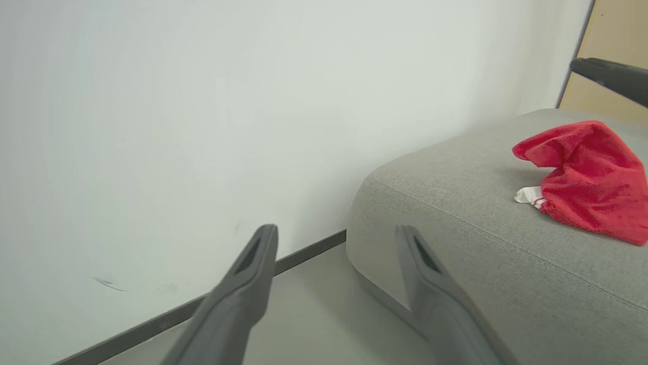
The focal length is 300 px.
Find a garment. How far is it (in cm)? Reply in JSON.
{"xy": [594, 181], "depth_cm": 41.7}
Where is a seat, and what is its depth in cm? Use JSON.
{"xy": [502, 255], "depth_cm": 44.9}
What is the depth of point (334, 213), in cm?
92.7
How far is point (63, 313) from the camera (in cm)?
55.3
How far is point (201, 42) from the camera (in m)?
0.523
